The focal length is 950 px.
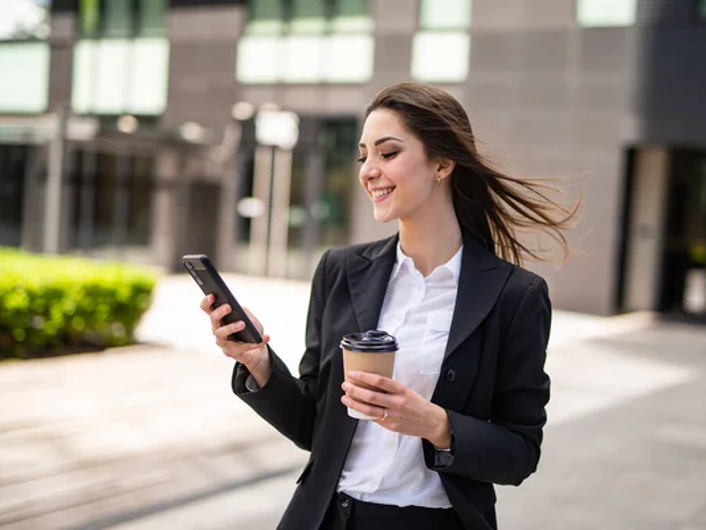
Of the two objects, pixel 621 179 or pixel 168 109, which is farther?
pixel 168 109

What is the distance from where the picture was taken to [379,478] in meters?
2.21

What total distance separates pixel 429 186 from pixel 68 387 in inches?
261

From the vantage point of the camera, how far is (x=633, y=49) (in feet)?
54.7

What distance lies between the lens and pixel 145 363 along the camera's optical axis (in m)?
9.71

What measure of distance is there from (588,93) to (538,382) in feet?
51.6

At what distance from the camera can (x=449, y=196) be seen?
8.01 feet

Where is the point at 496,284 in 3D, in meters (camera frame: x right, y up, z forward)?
(0.34, -0.05, 2.28)

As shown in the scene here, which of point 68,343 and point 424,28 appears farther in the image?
point 424,28

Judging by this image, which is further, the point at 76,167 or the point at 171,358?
the point at 76,167

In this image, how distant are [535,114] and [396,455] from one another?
1607 centimetres

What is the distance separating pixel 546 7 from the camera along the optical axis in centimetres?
1743

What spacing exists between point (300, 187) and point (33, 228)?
7103 mm

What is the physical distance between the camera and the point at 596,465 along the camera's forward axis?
692 centimetres

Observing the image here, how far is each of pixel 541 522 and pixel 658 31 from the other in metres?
12.9

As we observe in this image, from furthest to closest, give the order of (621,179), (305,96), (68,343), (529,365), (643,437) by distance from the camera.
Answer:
(305,96) → (621,179) → (68,343) → (643,437) → (529,365)

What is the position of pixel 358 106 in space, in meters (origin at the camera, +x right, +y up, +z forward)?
(0.11, 3.27, 19.64)

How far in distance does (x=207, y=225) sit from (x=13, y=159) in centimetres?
548

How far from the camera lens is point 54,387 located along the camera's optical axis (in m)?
8.23

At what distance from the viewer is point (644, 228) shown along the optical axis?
1780cm

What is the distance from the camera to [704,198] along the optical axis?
57.5 ft

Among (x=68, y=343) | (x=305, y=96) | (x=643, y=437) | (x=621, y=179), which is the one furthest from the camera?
(x=305, y=96)

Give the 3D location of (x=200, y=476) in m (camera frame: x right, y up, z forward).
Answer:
(-0.98, -1.36, 6.11)
